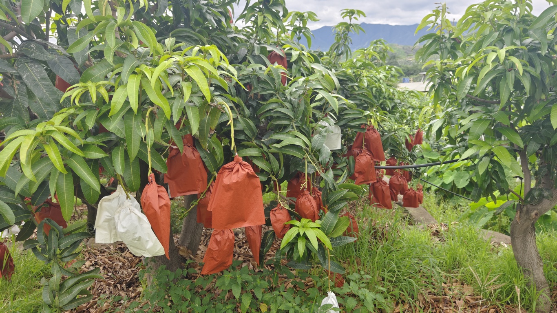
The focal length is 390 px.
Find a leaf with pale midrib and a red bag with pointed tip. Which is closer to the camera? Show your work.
Leaf with pale midrib: pixel (39, 83), depth: about 138.9 cm
Red bag with pointed tip: pixel (158, 211), depth: about 117.7 cm
Comparison: 117.7 < 138.9
Closer: red bag with pointed tip
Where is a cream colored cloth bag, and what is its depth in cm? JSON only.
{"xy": [136, 231], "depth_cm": 116.8}
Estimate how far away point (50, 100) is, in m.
1.382
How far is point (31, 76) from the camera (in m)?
1.388
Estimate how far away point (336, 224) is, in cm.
153.1
